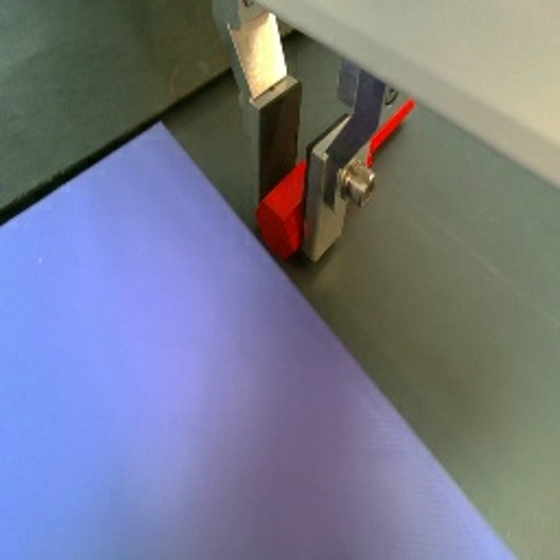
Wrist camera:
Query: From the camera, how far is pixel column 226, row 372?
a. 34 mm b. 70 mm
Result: b
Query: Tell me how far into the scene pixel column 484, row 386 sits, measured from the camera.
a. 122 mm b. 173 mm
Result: a
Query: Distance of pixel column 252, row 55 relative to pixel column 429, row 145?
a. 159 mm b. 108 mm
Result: b
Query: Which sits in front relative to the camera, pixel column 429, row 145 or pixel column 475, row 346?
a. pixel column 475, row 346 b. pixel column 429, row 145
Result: a
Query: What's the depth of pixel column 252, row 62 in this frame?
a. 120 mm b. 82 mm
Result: a
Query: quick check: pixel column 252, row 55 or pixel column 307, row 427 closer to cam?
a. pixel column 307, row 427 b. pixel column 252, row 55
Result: a
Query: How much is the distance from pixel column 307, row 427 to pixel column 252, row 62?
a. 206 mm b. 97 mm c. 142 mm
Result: b
